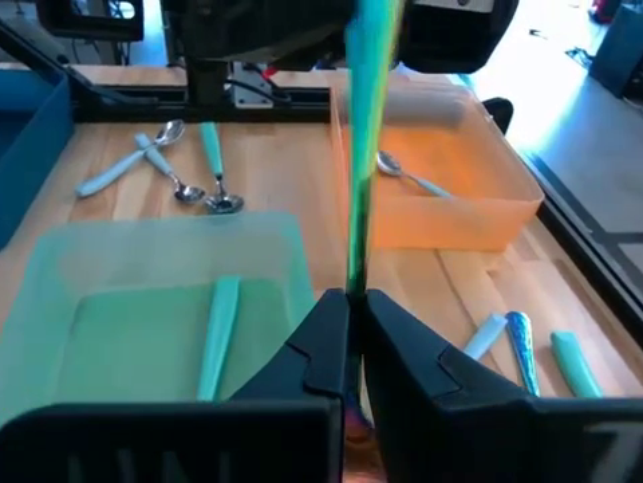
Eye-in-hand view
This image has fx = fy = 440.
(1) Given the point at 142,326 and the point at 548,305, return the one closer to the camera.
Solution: The point at 142,326
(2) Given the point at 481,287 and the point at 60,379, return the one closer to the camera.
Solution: The point at 60,379
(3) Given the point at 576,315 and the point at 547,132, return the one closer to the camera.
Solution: The point at 576,315
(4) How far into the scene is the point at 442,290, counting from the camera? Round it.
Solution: 0.39 m
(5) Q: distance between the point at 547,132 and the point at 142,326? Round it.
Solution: 2.63 m
